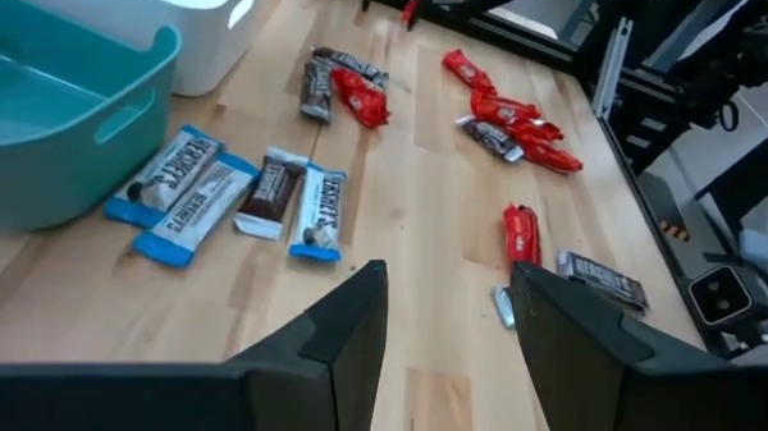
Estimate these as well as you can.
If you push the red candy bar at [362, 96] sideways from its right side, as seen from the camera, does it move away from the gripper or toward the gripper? away from the gripper
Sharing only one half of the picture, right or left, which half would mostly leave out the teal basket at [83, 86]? right
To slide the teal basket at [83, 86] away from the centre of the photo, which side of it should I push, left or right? right
